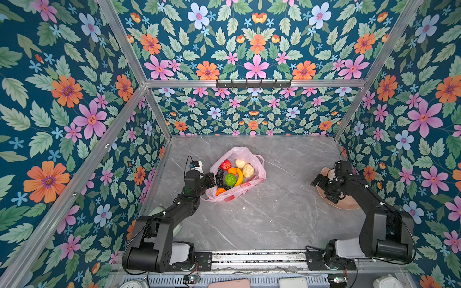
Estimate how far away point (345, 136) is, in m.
1.19
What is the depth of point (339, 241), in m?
0.65
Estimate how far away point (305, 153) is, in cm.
114.2
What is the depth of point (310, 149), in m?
1.16
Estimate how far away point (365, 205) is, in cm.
52.2
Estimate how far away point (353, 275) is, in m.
0.73
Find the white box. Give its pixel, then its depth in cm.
(300, 281), 68.9 cm
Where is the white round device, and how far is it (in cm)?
(388, 281), 68.0 cm
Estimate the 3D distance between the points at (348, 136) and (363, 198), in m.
0.73
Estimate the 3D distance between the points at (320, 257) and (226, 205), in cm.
48.4
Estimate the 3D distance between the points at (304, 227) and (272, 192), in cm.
23.1
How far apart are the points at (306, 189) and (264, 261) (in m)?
0.43
